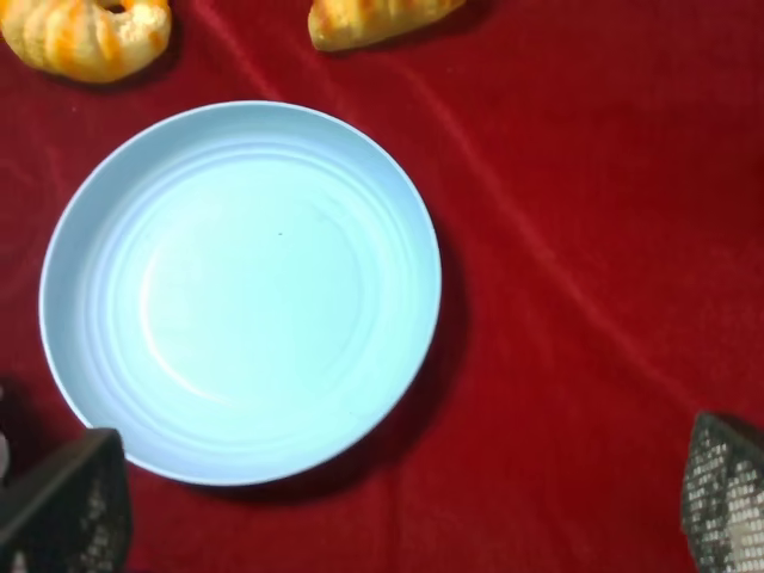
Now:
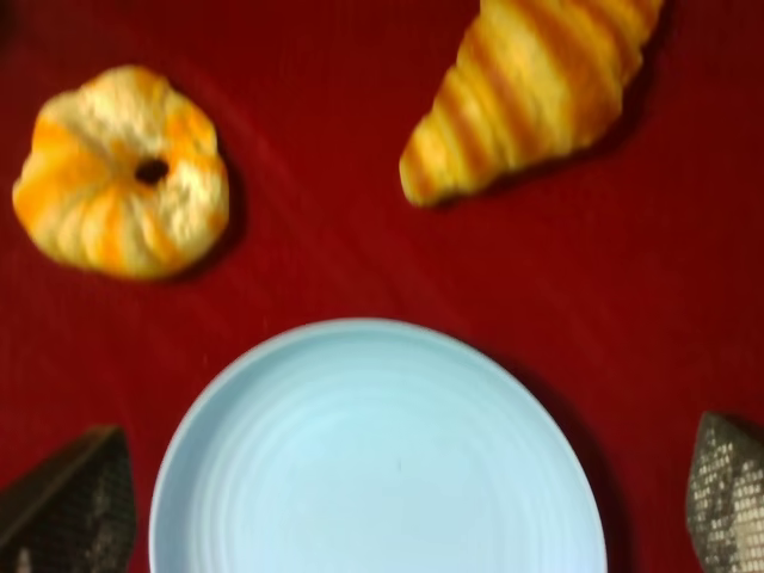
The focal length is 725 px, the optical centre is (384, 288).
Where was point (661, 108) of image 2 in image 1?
[506, 4]
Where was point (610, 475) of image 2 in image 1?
[452, 253]
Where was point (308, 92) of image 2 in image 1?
out of view
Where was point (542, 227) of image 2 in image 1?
[414, 73]
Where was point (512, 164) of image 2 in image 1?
[393, 13]
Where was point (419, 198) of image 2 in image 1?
[321, 36]
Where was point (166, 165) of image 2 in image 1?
[124, 6]
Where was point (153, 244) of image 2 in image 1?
[102, 39]
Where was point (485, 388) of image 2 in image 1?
[357, 171]
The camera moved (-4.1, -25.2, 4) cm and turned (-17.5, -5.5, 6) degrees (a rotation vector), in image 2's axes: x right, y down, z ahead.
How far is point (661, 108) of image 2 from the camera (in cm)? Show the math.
Same point in image 1: (506, 4)
Lens distortion: small
Without the rotation = (506, 4) rotated by (17.5, 5.5, -6) degrees = (561, -326)
Disparity in y = -326 - 108 = -434 px
Pixels from centre = -326 - 288 = -614 px
Depth = (focal length * move down - pixels from centre * move ahead) / disparity = (725 * (-25.2) - (-614) * 4) / (-434) = (-18270 - (-2456)) / (-434) = -15814 / (-434) = 36.4 cm
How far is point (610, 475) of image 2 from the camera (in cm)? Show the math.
Same point in image 1: (452, 253)
Lens distortion: small
Without the rotation = (452, 253) rotated by (17.5, 5.5, -6) degrees = (514, 7)
Disparity in y = 7 - 475 = -468 px
Pixels from centre = 7 - 288 = -281 px
Depth = (focal length * move down - pixels from centre * move ahead) / disparity = (725 * (-25.2) - (-281) * 4) / (-468) = (-18270 - (-1124)) / (-468) = -17146 / (-468) = 36.6 cm
